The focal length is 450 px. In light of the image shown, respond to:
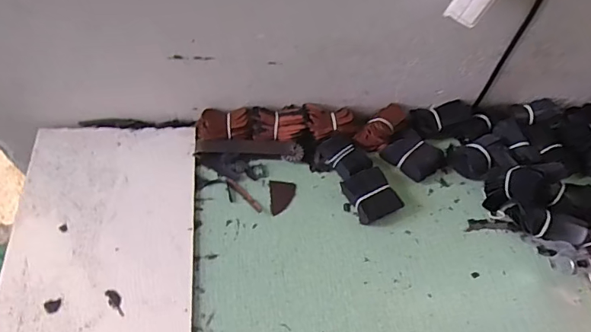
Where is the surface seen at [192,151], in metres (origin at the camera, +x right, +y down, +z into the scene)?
(-0.148, -0.021, 0.641)

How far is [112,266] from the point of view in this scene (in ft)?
1.782

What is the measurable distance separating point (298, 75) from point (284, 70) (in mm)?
23

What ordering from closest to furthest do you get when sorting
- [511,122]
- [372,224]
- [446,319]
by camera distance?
1. [446,319]
2. [372,224]
3. [511,122]

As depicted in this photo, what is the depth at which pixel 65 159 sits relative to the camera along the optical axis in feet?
2.050

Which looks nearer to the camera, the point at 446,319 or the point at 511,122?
the point at 446,319

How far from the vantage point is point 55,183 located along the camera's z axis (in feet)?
1.968

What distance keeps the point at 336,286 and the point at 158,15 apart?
388 mm

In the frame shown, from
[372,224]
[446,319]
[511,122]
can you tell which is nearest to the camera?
[446,319]

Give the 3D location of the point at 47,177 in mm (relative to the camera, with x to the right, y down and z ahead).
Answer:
(-335, 16, 603)

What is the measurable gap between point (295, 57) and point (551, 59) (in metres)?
0.360

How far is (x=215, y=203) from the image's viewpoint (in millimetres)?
606

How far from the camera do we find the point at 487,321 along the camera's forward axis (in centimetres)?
55.2

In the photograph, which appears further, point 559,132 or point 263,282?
point 559,132

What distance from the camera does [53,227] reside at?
559 millimetres

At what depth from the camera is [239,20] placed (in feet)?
1.760

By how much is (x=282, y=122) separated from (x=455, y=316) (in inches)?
13.50

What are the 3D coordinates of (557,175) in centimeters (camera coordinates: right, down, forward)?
(34.4, 1.2, 58.6)

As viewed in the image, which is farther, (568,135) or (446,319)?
(568,135)

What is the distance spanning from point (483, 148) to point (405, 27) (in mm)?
213

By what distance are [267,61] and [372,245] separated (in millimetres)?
278

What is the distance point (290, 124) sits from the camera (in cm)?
64.8

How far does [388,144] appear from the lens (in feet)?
2.126
